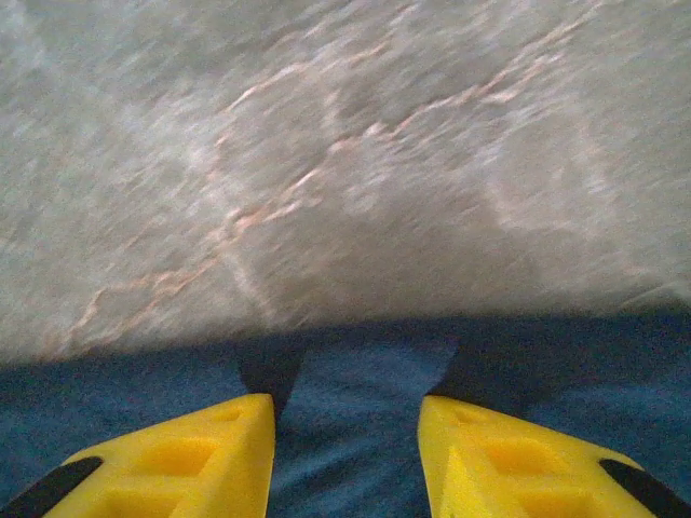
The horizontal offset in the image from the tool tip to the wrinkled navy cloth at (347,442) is 1 millimetre to the left.
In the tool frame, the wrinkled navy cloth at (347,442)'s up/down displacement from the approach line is 11 millimetres down.
